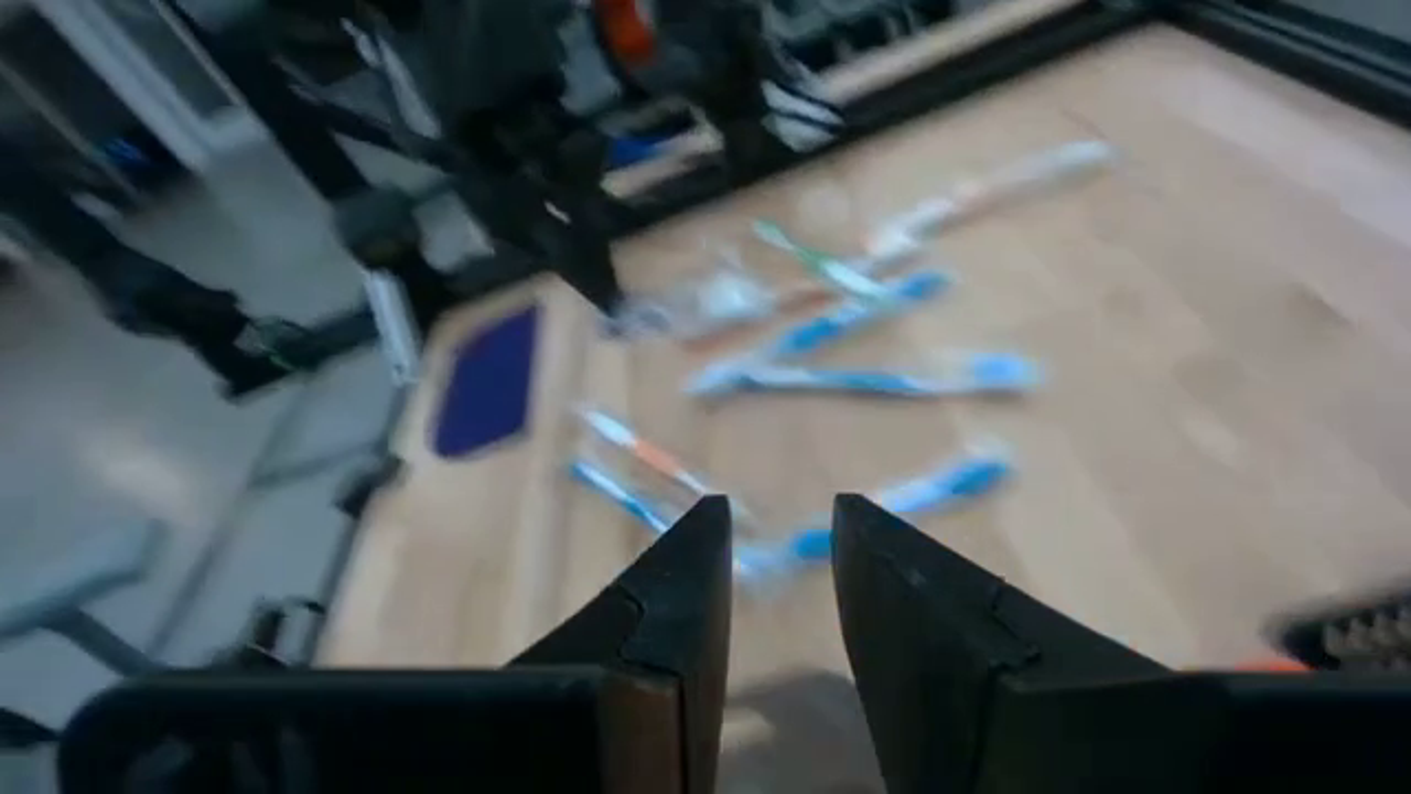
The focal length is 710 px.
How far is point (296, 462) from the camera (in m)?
2.445
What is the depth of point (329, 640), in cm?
46.0
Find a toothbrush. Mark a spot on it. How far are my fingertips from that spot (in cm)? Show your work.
Where the fingertips would meet: at (777, 520), depth ≈ 10.9 cm
Toothbrush: at (913, 287), depth ≈ 47.5 cm
Ahead = object depth − fingertip depth = 47.5 − 10.9 = 36.6 cm
Right of the fingertips ≈ 12.7 cm
Down from the fingertips ≈ -9.3 cm
Distance = √(ahead² + right² + down²) = √(36.6² + 12.7² + (-9.3)²) = 39.8 cm
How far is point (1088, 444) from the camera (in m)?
0.345
